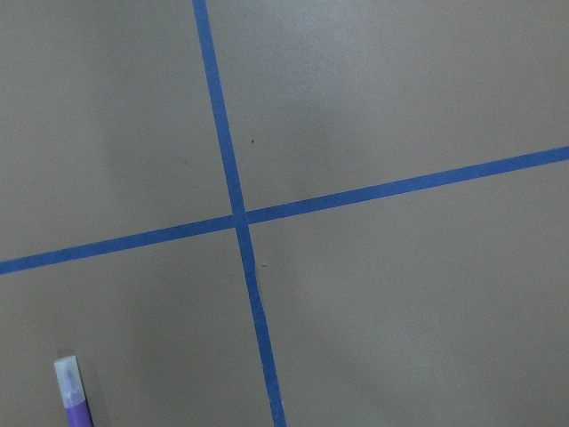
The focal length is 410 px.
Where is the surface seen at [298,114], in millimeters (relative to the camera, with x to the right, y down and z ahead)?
(10, -75, 313)

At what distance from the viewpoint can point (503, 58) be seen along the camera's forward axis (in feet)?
1.003

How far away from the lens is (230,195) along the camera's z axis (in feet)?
1.039

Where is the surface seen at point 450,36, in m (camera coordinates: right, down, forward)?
(0.124, -0.131, 0.307)

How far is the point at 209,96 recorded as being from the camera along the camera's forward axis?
31.6 centimetres

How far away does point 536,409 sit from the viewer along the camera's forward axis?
310mm

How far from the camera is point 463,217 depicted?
309mm

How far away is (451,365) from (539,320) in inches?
2.91

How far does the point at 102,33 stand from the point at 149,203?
0.137 m

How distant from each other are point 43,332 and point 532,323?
38.0cm

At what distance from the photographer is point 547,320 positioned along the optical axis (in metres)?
0.308

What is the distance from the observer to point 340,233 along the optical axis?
314 mm

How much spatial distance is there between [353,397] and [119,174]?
250 mm

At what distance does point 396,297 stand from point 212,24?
252 millimetres

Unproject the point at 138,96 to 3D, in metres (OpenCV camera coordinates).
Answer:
(-0.114, -0.090, 0.319)

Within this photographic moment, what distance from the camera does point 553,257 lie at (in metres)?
0.307

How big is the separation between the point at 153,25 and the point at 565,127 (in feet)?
1.057

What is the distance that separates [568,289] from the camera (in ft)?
1.007
